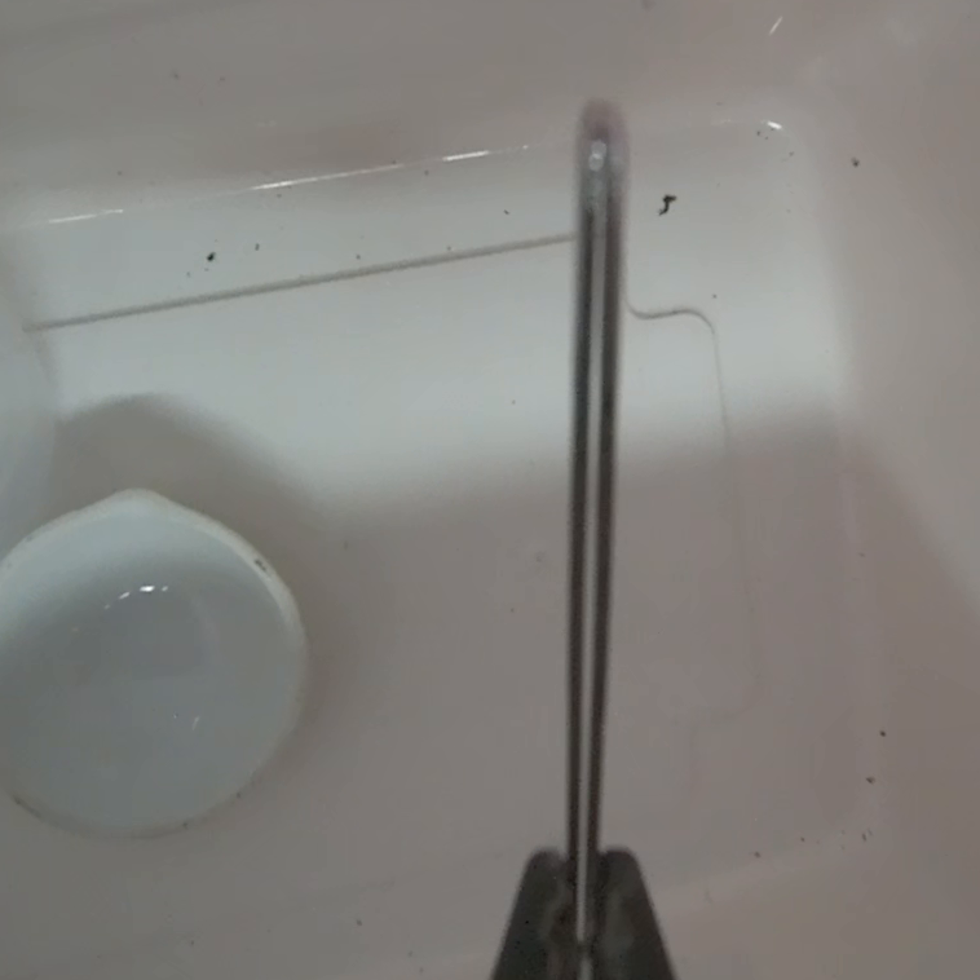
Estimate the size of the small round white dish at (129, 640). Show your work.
Physical span ≈ 6.5 cm
Opposite edges: (11, 550), (244, 783)
Apparent span = √((244 − 11)² + (783 − 550)²) = 330 px
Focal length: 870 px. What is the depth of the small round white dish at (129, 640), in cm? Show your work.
Depth = focal length × physical span / apparent span = 870 × 6.5 / 330 = 17.1 cm
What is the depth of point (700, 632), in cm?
21.5
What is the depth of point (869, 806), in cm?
22.9
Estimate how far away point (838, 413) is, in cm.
21.4
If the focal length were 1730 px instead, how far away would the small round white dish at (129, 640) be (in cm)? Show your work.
Depth = focal length × physical span / apparent span = 1730 × 6.5 / 330 = 34.1 cm
